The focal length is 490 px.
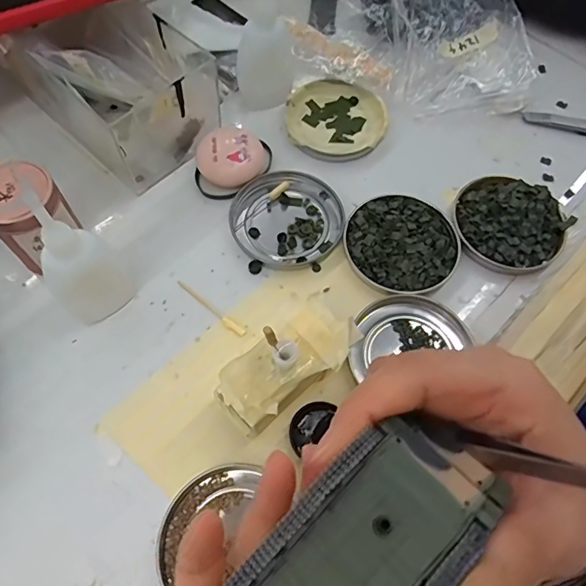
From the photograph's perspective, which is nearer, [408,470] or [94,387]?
[408,470]

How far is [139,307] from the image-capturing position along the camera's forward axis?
320mm

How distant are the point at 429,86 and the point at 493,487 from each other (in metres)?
0.345

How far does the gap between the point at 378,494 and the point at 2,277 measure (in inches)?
11.60

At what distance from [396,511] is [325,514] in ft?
0.068

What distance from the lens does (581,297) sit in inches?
12.98

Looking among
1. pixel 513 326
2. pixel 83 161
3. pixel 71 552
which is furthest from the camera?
pixel 83 161

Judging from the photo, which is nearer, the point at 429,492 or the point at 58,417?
the point at 429,492

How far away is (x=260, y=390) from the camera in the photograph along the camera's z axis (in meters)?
0.264

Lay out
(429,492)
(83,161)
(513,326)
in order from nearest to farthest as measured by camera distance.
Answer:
1. (429,492)
2. (513,326)
3. (83,161)

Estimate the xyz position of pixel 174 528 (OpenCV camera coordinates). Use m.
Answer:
(-0.064, 0.127, 0.261)

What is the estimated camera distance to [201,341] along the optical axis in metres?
0.310

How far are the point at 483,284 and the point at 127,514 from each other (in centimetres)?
26.4

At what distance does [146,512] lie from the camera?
0.265m

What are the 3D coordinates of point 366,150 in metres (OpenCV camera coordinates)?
(0.057, -0.110, 0.375)

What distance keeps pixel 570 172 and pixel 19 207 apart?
0.388 m

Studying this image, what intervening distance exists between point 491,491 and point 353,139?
0.296 metres

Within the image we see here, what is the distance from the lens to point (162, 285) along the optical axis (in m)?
0.325

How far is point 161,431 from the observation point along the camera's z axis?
0.934ft

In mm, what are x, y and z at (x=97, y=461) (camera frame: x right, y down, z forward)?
(-112, 96, 277)

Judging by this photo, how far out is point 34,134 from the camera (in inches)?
14.99

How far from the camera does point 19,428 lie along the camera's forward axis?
28.6 cm

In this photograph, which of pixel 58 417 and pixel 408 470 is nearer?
pixel 408 470
